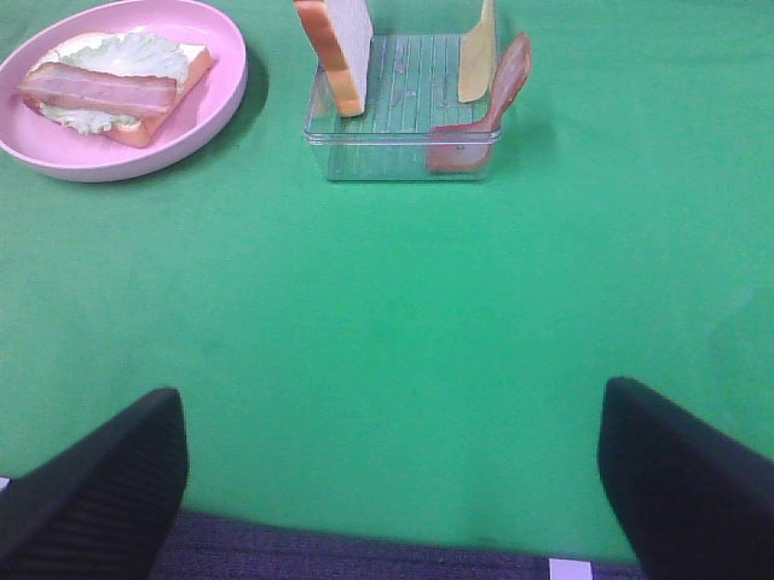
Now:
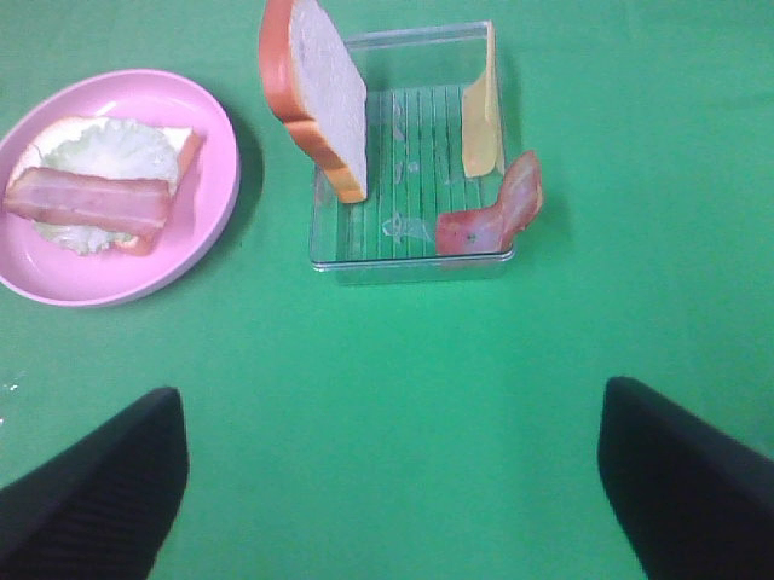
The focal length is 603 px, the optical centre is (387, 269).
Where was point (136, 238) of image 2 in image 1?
[138, 123]
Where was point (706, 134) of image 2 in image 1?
[685, 81]
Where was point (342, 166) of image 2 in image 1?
[345, 67]
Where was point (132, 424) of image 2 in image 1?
on the gripper
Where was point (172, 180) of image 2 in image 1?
[180, 80]
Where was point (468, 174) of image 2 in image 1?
[462, 100]
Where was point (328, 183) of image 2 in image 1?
[328, 86]
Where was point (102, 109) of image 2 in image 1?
[125, 30]
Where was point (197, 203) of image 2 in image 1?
[201, 108]
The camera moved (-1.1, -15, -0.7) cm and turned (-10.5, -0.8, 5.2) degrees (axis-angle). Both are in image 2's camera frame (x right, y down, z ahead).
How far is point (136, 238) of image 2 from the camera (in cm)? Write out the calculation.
Match in image 1: (138, 123)
Lens distortion: small
Corrected for the turn = (138, 123) rotated by (10.5, 0.8, -5.2) degrees = (115, 25)
Parallax in y = 25 − 238 = -213 px
Pixels from centre = 25 − 269 = -244 px
Depth = (focal length × move down − pixels from centre × move ahead) ÷ parallax = (603 × (-15) − (-244) × (-0.7)) ÷ (-213) = (-9045 − 170.8) ÷ (-213) = -9215.8 ÷ (-213) = 43.3 cm
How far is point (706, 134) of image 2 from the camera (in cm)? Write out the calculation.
Match in image 1: (685, 81)
Lens distortion: small
Corrected for the turn = (685, 81) rotated by (10.5, 0.8, -5.2) degrees = (696, -81)
Parallax in y = -81 − 134 = -215 px
Pixels from centre = -81 − 269 = -350 px
Depth = (focal length × move down − pixels from centre × move ahead) ÷ parallax = (603 × (-15) − (-350) × (-0.7)) ÷ (-215) = (-9045 − 245) ÷ (-215) = -9290 ÷ (-215) = 43.2 cm
